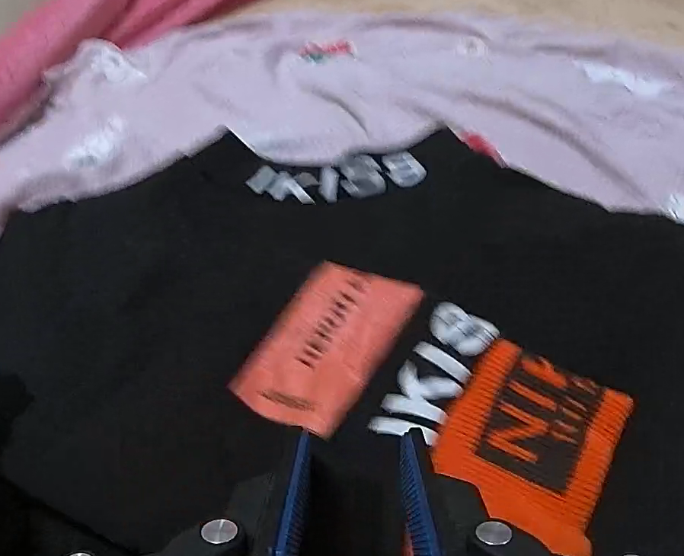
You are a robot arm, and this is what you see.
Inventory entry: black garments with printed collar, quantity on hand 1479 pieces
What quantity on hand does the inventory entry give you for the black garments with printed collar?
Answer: The entry lists 1479 pieces on hand.
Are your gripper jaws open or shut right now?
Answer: Open
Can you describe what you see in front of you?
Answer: A black garment with light lettering on its collar and front lies on a pale pink patterned cloth. A salmon-coloured piece with dark print and an orange ribbed knit piece with a dark label are on the garment. My two gripper jaws are visible at the bottom, and some brighter pink material is in the top left corner.
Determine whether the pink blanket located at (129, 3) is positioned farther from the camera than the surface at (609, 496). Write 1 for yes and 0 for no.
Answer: 1
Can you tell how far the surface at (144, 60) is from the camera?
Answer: 55.3 centimeters.
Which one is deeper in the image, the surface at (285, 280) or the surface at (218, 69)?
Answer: The surface at (218, 69).
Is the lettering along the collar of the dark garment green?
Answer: No, the lettering along the collar is white or light grey.
